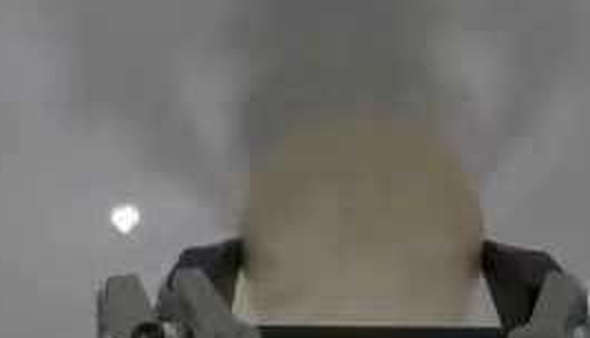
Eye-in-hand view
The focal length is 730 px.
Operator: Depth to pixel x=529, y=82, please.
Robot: approx. 25.9 cm
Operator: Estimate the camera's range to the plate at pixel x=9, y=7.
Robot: approx. 23.5 cm
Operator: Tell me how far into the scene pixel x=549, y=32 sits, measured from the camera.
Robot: approx. 25.6 cm
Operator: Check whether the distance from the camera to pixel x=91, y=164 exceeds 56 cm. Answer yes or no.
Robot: no
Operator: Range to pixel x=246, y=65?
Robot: approx. 24.7 cm
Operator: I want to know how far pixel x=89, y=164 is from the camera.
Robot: approx. 24.7 cm
